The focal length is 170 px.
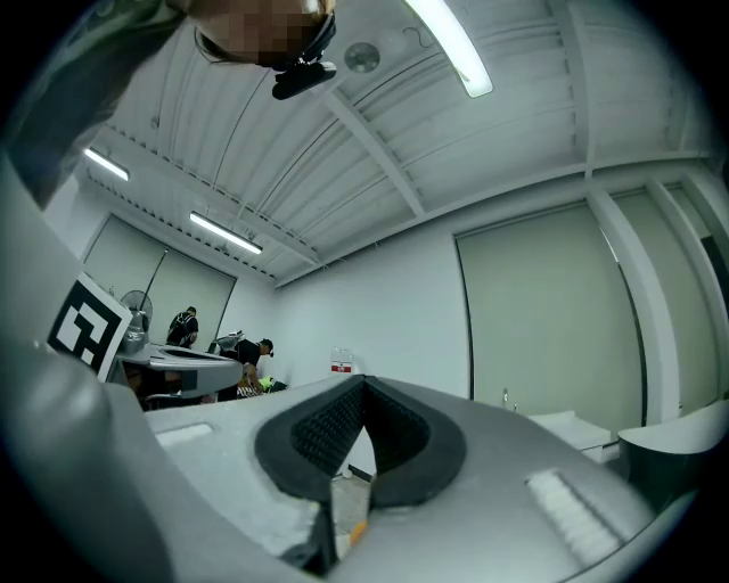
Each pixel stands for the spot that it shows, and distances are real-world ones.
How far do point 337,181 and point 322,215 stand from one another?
550 mm

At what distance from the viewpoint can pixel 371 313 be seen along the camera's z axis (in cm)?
191.1

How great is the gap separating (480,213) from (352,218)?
1.45 m

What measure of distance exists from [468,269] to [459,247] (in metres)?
0.29

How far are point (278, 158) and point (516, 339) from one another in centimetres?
263.5

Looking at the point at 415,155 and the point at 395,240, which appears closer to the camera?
the point at 415,155

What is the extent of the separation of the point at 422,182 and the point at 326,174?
0.96m

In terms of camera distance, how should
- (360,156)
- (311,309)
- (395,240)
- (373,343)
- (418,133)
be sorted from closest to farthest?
(418,133) → (360,156) → (373,343) → (395,240) → (311,309)

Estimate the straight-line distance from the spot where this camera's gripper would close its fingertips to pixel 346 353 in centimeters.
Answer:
169.3

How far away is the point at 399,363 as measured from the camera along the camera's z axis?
1488 mm

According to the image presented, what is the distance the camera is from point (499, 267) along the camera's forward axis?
1343 millimetres

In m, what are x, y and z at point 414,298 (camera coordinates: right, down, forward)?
(0.475, 0.069, 1.661)

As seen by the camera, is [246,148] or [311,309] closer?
[246,148]

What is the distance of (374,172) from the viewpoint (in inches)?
57.89

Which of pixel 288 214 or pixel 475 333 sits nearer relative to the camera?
pixel 475 333

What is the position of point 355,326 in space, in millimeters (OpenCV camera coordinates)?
(-113, 399, 1981)

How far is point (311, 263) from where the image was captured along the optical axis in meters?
2.75

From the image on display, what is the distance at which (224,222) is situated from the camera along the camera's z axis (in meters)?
2.12

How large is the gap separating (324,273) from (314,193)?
4.540 feet

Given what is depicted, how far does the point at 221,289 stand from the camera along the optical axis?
2.99 m

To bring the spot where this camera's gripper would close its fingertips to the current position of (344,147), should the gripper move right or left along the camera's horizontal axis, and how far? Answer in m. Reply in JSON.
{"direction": "left", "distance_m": 0.177}

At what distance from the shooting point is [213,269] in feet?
9.55

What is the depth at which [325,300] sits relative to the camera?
2540mm

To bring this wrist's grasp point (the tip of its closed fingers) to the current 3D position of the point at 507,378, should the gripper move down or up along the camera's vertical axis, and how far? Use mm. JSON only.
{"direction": "down", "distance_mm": 596}

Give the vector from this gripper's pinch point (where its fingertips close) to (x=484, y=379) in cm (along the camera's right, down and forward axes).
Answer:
(92.8, 62.8, 99.4)

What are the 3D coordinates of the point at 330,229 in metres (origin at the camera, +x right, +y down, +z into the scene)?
(-0.479, -0.862, 2.278)

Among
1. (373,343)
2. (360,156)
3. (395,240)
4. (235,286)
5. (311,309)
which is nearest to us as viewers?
(360,156)
